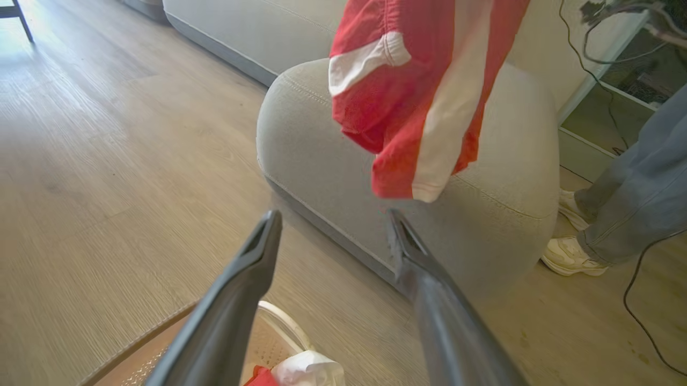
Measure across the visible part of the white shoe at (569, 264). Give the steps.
Real size ≈ 9.5 cm
Edge pixels: (560, 274), (582, 250)
Size in the image = √((582 − 560)² + (274 − 250)²) = 33 px
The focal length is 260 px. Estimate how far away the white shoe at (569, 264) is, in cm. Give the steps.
Depth = focal length × real size / size in the image = 260 × 9.5 / 33 = 74.8 cm
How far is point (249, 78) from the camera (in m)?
1.176
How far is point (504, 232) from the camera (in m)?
0.359
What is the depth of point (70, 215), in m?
0.535
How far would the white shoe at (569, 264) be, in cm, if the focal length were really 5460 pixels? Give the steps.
Depth = focal length × real size / size in the image = 5460 × 9.5 / 33 = 1571.8 cm
